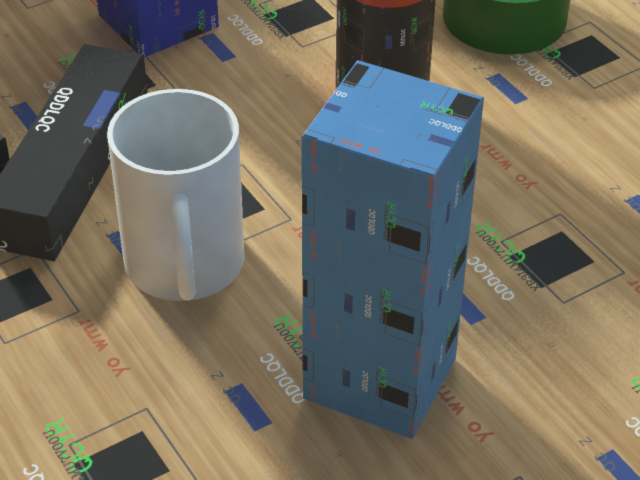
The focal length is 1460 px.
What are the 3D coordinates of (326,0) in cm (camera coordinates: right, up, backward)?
(0.5, 19.1, -116.1)

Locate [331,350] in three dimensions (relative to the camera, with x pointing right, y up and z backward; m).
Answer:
(0.007, -0.063, -0.829)

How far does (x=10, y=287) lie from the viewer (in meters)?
0.936

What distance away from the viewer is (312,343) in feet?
2.732

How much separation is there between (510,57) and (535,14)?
4.0cm

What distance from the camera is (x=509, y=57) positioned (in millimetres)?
1110

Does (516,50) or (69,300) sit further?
(516,50)

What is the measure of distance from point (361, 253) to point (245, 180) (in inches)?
10.28

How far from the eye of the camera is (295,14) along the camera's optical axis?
1147mm

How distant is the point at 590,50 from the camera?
3.663 ft

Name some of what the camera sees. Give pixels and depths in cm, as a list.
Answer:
- box (66,151): 96.9 cm

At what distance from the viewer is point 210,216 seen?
886mm

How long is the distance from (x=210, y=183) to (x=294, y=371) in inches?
4.95

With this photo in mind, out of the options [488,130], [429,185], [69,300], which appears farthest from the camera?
[488,130]

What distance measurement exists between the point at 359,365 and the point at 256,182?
0.223 metres

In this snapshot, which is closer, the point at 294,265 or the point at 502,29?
the point at 294,265

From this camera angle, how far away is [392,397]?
2.733 feet

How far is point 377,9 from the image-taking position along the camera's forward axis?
978 millimetres
